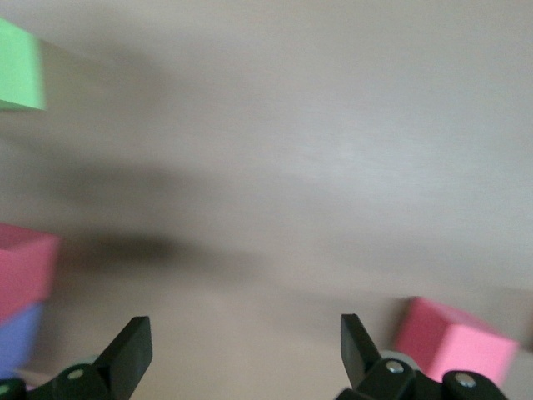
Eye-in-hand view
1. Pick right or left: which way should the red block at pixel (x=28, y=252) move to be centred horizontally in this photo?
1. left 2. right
2
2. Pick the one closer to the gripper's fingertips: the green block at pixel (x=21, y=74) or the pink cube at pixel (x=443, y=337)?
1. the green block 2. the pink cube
2
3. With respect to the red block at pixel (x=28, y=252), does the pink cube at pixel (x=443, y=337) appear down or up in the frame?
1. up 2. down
2
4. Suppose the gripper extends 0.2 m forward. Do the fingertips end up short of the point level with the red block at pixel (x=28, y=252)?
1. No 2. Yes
1
